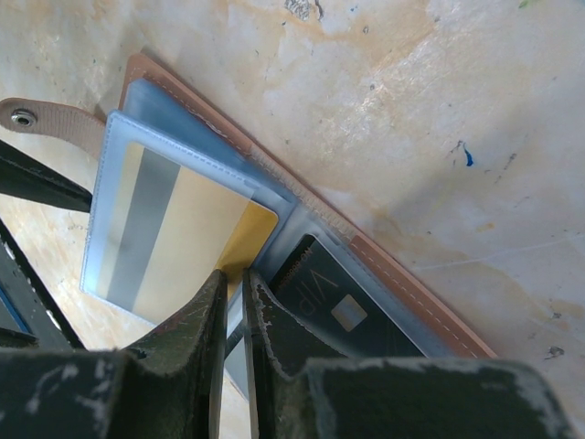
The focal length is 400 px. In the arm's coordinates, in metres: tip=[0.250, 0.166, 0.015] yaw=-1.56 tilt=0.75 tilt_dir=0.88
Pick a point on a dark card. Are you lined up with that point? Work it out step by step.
Dark card: at (319, 293)
Spot straight below the gripper: (235, 276)
Error right in the picture ≈ 0.035 m
Error up in the picture ≈ 0.008 m (measured parallel to the ground, though from here the point appears below the landing spot)
Picture right, in the arm's axes = (cos(yaw), sin(yaw)) = (cos(-1.56), sin(-1.56)) = (0.011, -1.000)
Picture up, in the arm's axes = (-sin(yaw), cos(yaw)) = (1.000, 0.011)
Move = error right · picture right + error up · picture up = 0.035 · (0.011, -1.000) + 0.008 · (1.000, 0.011) = (0.008, -0.035) m
Target = tip + move = (0.250, 0.166) + (0.008, -0.035) = (0.258, 0.131) m
Length of the move = √(0.008² + (-0.035)²) = 0.036 m
Lined up (within 0.02 m)? 0.036 ≥ 0.02, so no
